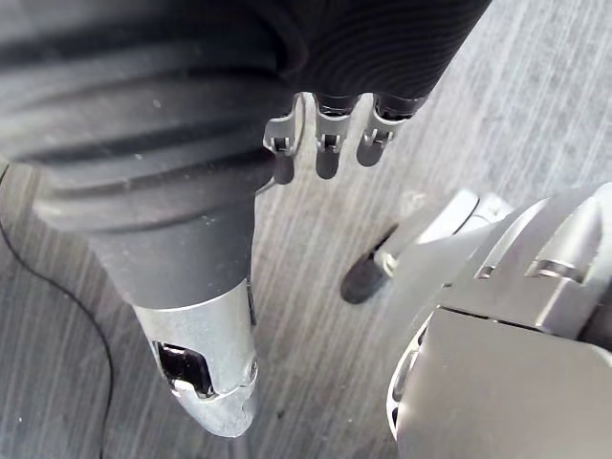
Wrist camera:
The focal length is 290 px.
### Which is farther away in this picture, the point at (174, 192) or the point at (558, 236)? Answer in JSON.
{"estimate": "point at (558, 236)"}

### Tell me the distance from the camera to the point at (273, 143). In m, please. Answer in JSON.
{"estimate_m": 0.148}

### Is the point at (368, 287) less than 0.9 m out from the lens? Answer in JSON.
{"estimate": true}

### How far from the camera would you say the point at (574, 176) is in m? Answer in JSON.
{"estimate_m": 0.493}

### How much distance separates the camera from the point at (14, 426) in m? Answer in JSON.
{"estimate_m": 0.822}

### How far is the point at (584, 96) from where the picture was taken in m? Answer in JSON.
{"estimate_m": 0.489}

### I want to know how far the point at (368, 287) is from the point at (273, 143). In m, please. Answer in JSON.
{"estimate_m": 0.467}

